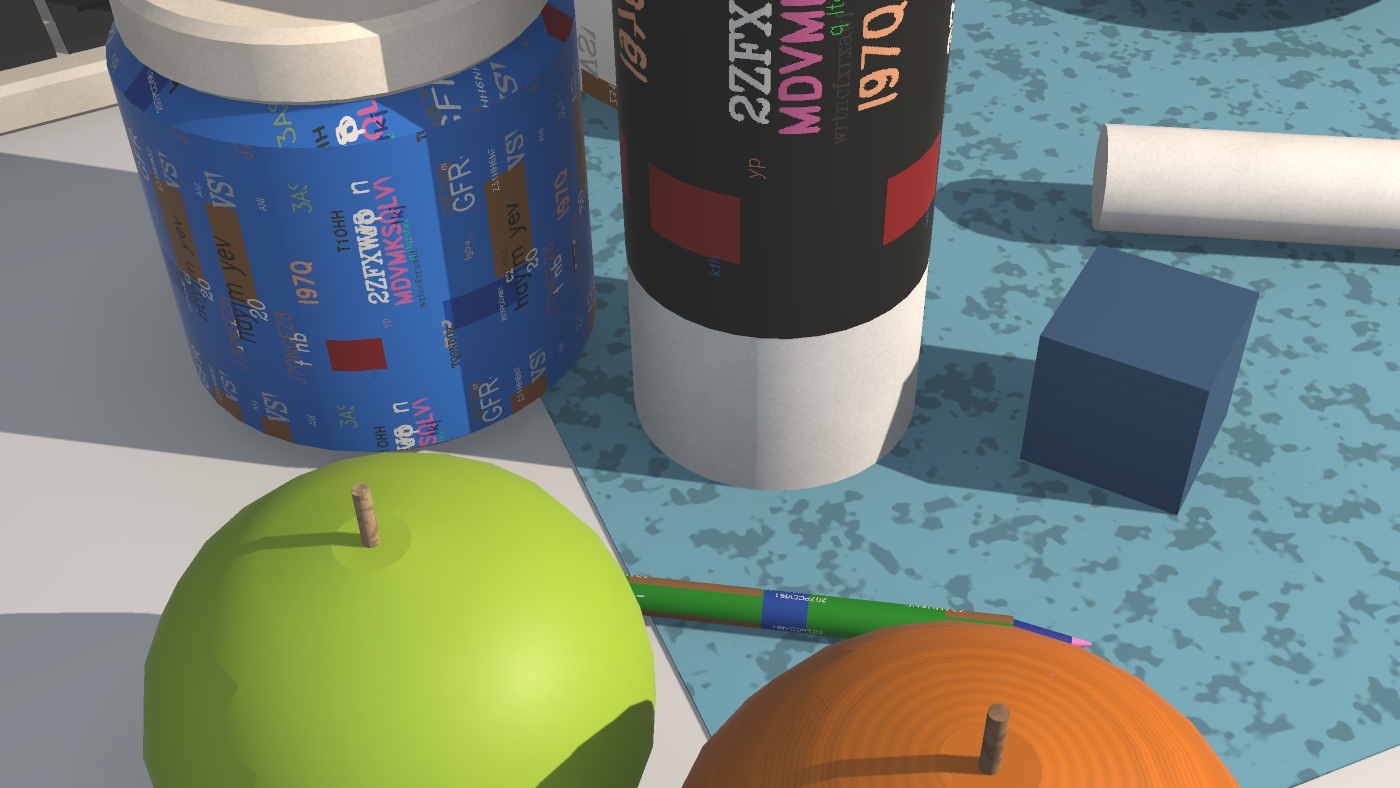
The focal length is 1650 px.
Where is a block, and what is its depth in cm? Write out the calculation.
Position in the image: (1136, 376)
Opposite edges: (1099, 486), (1166, 265)
Span in pixels = sqrt((1166 - 1099)^2 + (486 - 265)^2) = 231 px
Real span ≈ 4.6 cm
Distance from the camera = focal length * real span / span in pixels = 1650 * 4.6 / 231 = 32.9 cm
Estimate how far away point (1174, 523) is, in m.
0.323
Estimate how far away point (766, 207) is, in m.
0.285
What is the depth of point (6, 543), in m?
0.325
